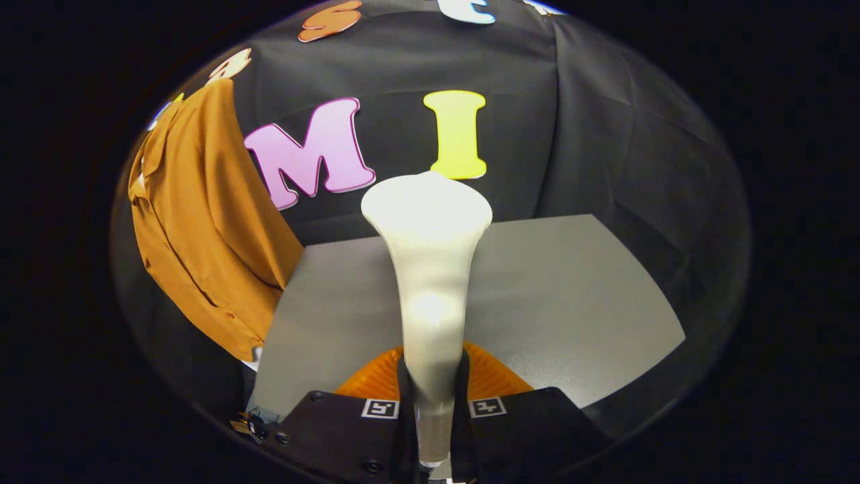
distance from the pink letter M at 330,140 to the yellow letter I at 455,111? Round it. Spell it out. fourteen inches
